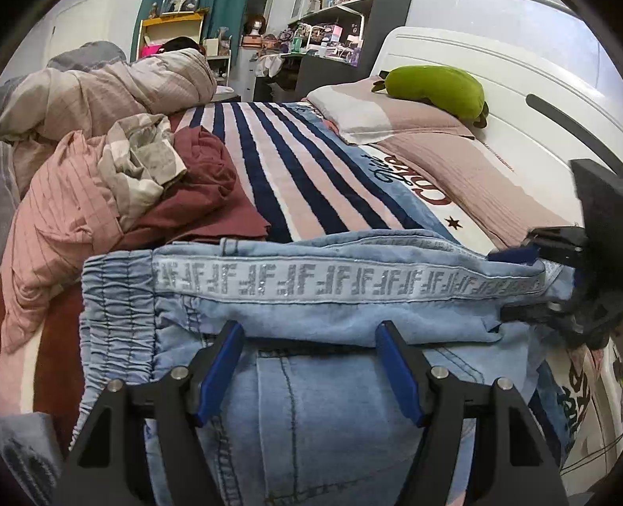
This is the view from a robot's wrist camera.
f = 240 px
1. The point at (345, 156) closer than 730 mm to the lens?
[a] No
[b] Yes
[b] Yes
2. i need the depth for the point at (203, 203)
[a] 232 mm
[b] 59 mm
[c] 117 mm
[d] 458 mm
[a] 232 mm
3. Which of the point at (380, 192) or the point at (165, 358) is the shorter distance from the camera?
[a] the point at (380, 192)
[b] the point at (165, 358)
[b] the point at (165, 358)
